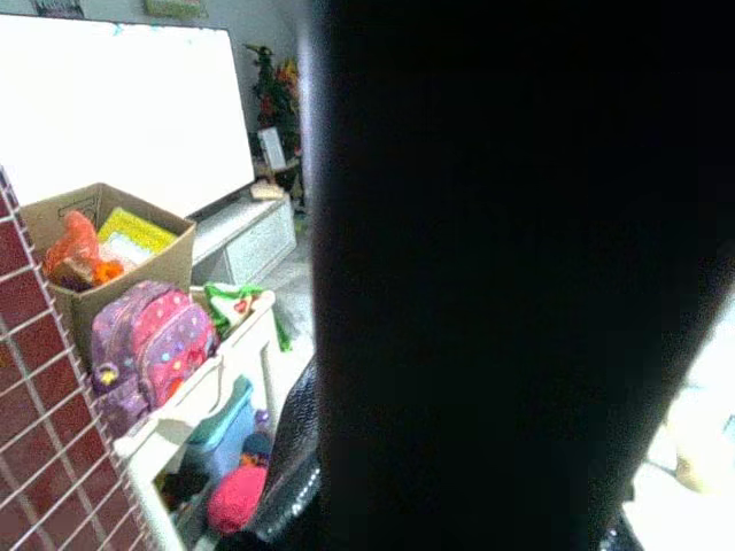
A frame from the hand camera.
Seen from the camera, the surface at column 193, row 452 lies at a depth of ninety-nine centimetres.
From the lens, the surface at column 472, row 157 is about five centimetres away.
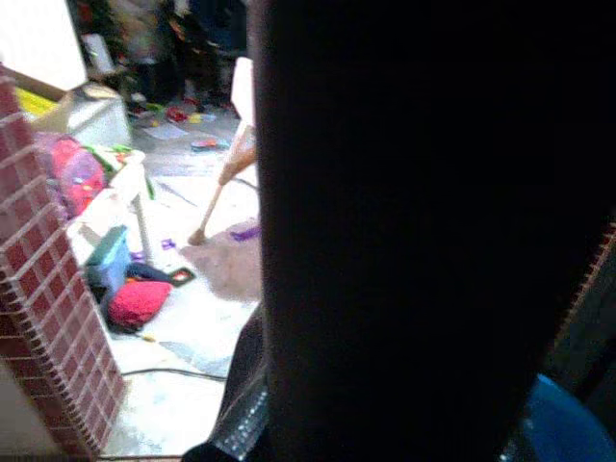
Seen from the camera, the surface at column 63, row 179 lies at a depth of eighty-two centimetres.
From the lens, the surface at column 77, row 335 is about seventy-four centimetres away.
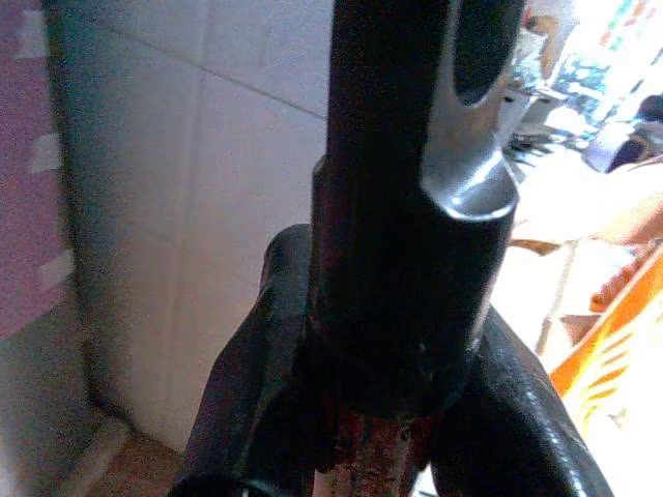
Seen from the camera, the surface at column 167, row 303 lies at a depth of sixty-two centimetres.
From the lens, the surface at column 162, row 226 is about fifty-four centimetres away.
